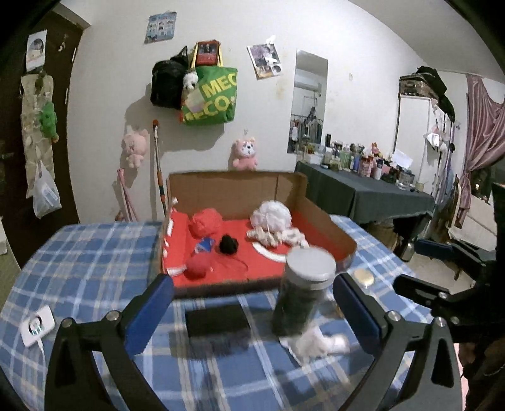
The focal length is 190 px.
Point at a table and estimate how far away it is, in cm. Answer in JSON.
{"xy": [95, 253], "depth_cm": 33.1}
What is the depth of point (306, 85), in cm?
118.2
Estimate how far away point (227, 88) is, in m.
0.94
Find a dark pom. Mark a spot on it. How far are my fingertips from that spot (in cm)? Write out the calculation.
Where the fingertips would meet: pixel (252, 269), depth ≈ 13.1 cm
Dark pom: pixel (229, 244), depth ≈ 38.3 cm
Forward = object depth − fingertip depth = 38.3 − 13.1 = 25.2 cm
Right of the fingertips ≈ -4.7 cm
Down from the fingertips ≈ 1.5 cm
Straight-line distance = √(forward² + right² + down²) = √(25.2² + (-4.7)² + 1.5²) = 25.7 cm
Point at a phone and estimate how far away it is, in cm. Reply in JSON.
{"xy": [216, 319], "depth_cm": 19.0}
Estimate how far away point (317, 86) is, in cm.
120.3
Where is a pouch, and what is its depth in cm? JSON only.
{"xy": [204, 245], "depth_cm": 36.7}
